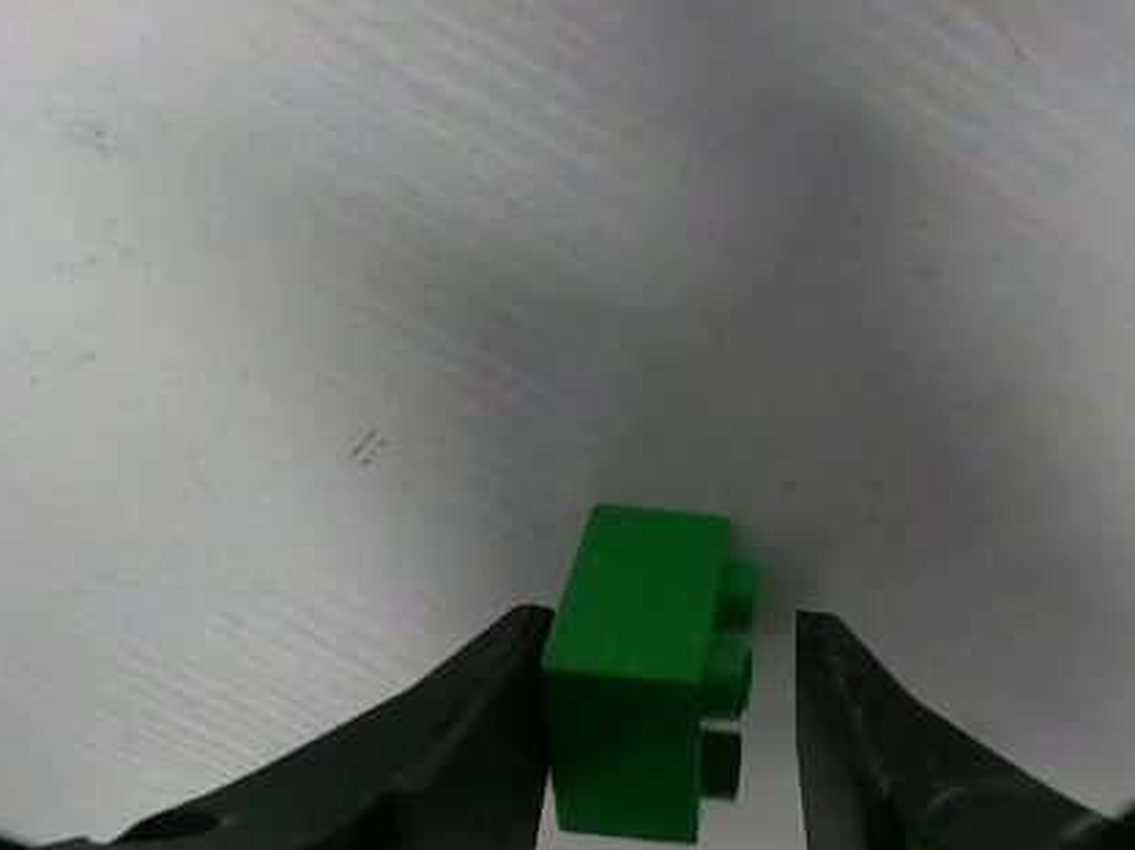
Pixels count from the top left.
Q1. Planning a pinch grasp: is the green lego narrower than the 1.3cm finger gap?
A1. Nope.

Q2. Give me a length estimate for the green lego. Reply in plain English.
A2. Judging from the image, the green lego is about 4.3cm long.

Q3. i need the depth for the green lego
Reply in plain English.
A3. The range from the camera to the green lego is 12.7cm.

